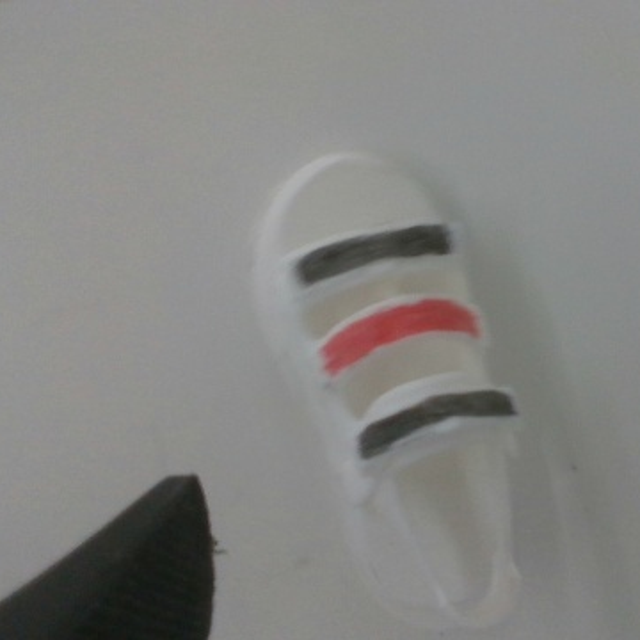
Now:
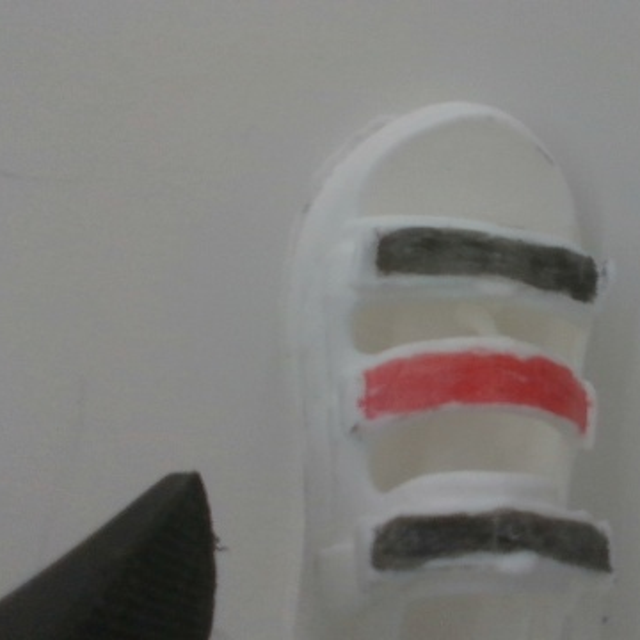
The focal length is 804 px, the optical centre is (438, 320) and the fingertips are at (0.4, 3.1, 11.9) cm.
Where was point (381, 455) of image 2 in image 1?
[351, 395]
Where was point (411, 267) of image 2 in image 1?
[324, 274]
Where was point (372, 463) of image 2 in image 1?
[347, 402]
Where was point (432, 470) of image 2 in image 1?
[383, 391]
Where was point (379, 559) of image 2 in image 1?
[364, 453]
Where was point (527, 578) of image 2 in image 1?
[459, 432]
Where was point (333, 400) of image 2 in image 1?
[310, 375]
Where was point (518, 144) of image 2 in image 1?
[367, 170]
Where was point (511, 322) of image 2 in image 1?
[411, 283]
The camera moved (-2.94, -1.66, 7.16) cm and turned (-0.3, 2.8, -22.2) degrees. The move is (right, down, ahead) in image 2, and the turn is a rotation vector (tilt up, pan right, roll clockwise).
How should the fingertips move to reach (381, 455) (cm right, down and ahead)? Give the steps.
Same point in image 1: (351, 395)
Lens distortion: small
Without the rotation = (351, 395) rotated by (0.3, -2.8, 22.2) degrees = (291, 345)
Shift in y = 345 - 455 = -110 px
Pixels from centre = 345 - 320 = 25 px
Depth = (focal length · move down - pixels from centre · move ahead) / shift = (804 · (-1.66) - 25 · 7.16) / (-110) = (-1334.64 - 179) / (-110) = -1513.64 / (-110) = 13.8 cm
Right of the camera = (x - centre x) · depth / focal length = (381 - 438) · 13.8 / 804 = -1.0 cm
Down from the camera = (y - centre y) · depth / focal length = (455 - 320) · 13.8 / 804 = 2.3 cm
Offset = (right, down, depth) - fingertips = (-1.0, 2.3, 13.8) - (0.4, 3.1, 11.9) = (-1.4, -0.8, 1.9) cm
Between the fingers? no
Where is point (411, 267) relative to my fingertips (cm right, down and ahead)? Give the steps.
Same point in image 1: (324, 274)
Lens distortion: small
Without the rotation = (324, 274) rotated by (0.3, -2.8, 22.2) degrees = (311, 222)
Shift in x = 311 - 411 = -100 px
Pixels from centre = 311 - 438 = -127 px
Depth = (focal length · move right - pixels from centre · move ahead) / shift = (804 · (-2.94) - (-127) · 7.16) / (-100) = (-2363.76 - (-909.32)) / (-100) = -1454.44 / (-100) = 14.5 cm
Right of the camera = (x - centre x) · depth / focal length = (411 - 438) · 14.5 / 804 = -0.5 cm
Down from the camera = (y - centre y) · depth / focal length = (267 - 320) · 14.5 / 804 = -1.0 cm
Offset = (right, down, depth) - fingertips = (-0.5, -1.0, 14.5) - (0.4, 3.1, 11.9) = (-0.9, -4.1, 2.6) cm
Between the fingers? no
